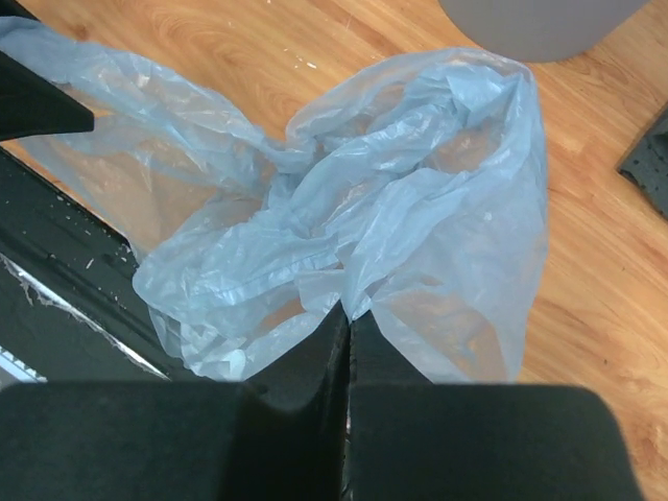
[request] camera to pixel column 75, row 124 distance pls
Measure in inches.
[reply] 9.5 in or so.
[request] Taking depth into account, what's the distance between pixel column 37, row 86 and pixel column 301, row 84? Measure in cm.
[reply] My estimate is 21.6 cm.
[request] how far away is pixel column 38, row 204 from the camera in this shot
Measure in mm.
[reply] I'd estimate 382 mm.
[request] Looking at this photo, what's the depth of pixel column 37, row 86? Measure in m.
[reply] 0.218 m, roughly.
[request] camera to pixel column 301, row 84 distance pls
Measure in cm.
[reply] Maybe 39.1 cm.
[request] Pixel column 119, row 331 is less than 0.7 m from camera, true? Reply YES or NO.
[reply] YES.
